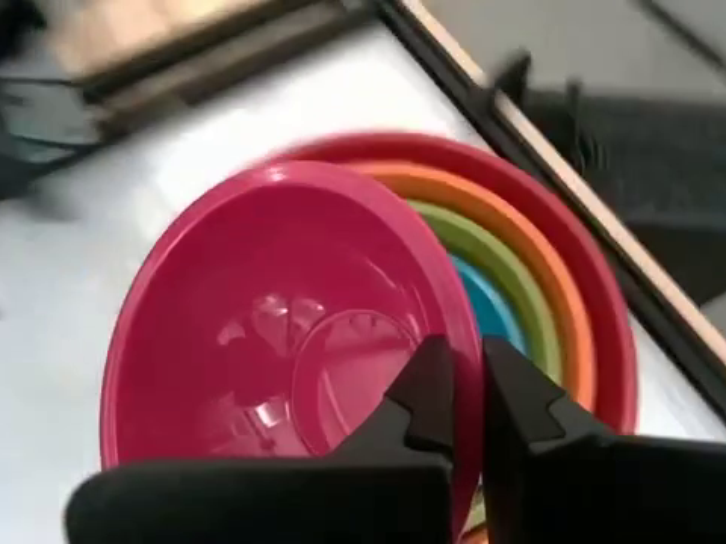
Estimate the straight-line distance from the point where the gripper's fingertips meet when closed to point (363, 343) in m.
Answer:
0.043

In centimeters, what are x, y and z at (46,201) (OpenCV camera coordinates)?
(-26.9, -6.0, 43.4)

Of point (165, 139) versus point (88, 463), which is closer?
point (88, 463)

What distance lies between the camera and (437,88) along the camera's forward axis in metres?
0.459

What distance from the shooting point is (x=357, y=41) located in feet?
1.615

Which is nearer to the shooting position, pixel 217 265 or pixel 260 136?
pixel 217 265

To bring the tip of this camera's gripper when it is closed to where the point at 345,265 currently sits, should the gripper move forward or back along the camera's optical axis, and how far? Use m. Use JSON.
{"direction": "forward", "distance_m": 0.037}

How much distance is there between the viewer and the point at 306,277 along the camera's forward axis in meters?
0.152

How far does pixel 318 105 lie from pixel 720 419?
1.361 feet

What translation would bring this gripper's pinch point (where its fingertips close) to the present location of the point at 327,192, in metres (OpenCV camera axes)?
(-0.028, -0.040, 0.022)

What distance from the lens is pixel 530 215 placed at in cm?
29.9

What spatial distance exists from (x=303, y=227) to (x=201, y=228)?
0.096 ft

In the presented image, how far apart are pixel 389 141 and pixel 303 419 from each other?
210 mm

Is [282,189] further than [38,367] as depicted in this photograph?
No

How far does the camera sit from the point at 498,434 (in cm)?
7.1

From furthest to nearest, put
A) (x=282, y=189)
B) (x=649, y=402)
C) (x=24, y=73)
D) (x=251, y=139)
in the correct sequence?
1. (x=251, y=139)
2. (x=649, y=402)
3. (x=24, y=73)
4. (x=282, y=189)

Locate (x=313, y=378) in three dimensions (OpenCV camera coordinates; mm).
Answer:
(-15, 33, 152)

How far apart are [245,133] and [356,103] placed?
0.344 feet

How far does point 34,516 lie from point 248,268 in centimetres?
29.7

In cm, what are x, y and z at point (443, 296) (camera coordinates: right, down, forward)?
(1.7, 0.5, 10.4)

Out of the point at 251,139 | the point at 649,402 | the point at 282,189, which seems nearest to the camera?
the point at 282,189

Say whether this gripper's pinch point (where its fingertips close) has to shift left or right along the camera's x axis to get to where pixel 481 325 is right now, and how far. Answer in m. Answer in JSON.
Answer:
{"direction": "right", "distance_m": 0.055}

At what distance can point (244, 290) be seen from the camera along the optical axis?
15.6cm

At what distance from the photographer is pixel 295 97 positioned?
0.465 meters

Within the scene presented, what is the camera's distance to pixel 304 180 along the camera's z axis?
0.432ft

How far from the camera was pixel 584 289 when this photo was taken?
0.274 m

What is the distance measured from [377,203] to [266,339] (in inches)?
2.50
